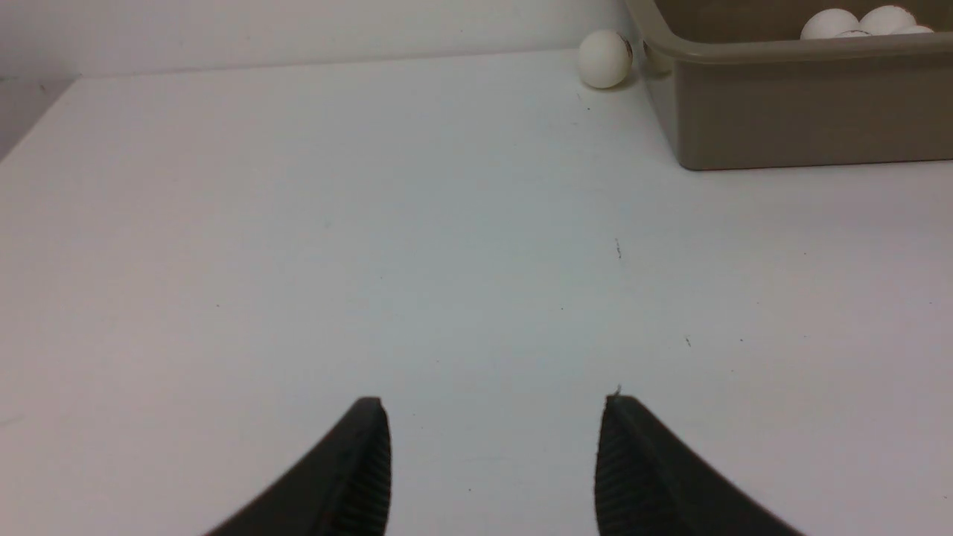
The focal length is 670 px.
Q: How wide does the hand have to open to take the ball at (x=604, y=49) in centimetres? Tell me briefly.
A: About 3.9cm across.
